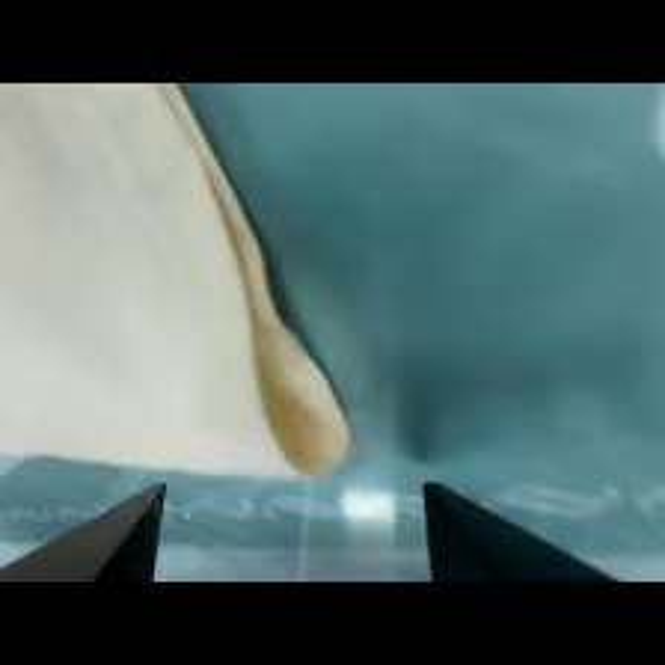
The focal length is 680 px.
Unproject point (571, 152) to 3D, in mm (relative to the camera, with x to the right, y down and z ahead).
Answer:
(49, -37, 118)

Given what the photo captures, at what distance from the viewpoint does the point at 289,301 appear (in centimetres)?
16.5

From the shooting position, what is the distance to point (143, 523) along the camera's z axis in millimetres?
173

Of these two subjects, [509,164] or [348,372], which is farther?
[348,372]

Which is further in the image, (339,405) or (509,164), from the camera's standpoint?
(339,405)

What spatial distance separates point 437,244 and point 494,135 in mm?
26

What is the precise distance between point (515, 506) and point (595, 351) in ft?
0.200

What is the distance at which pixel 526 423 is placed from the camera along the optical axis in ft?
0.543

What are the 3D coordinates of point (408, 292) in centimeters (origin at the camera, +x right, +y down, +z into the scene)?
(2.7, -1.7, 15.1)

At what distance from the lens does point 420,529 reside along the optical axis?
0.215 m

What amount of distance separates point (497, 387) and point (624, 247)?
0.150 feet

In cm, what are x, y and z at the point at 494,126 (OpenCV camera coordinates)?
(3.6, -4.3, 11.9)

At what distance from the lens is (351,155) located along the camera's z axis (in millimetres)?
133

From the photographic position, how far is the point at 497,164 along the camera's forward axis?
0.407 ft

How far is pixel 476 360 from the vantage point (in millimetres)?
158

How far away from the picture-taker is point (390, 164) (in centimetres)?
13.2

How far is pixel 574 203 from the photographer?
12.4cm

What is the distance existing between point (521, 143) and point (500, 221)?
0.63 inches

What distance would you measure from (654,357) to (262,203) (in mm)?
88
